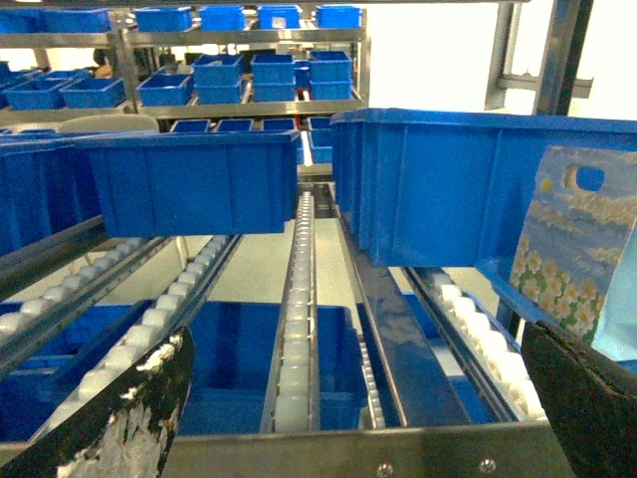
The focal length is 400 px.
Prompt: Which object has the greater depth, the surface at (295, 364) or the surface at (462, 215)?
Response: the surface at (462, 215)

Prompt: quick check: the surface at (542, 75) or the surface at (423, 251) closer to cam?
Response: the surface at (423, 251)

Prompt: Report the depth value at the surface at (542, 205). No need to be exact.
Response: 0.36m

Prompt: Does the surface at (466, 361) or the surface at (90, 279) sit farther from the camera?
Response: the surface at (90, 279)

